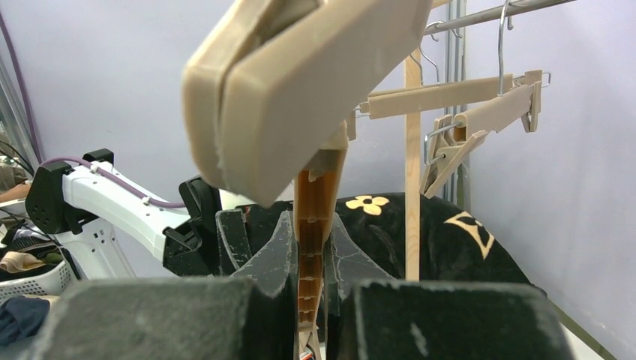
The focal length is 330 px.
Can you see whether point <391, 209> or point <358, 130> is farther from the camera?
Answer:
Point <358, 130>.
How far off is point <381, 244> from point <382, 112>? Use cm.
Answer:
About 30.2 cm.
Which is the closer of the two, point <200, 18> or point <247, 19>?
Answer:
Point <247, 19>.
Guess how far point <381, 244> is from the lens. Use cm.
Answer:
About 66.2 cm.
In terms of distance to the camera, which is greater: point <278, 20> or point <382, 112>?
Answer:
Point <382, 112>.
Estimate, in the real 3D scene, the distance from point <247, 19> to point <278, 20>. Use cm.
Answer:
About 0.6 cm.
